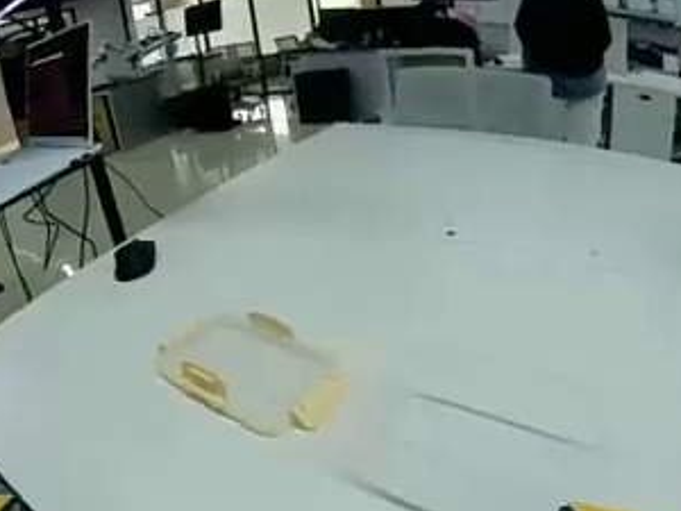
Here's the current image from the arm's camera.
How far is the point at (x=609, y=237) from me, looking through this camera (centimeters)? about 63.5 cm
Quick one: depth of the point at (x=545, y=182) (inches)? about 32.8 in
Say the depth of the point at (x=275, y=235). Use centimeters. about 71.8 cm
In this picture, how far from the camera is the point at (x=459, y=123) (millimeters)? about 1244 mm
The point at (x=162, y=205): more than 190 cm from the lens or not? yes
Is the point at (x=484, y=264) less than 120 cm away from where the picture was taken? yes
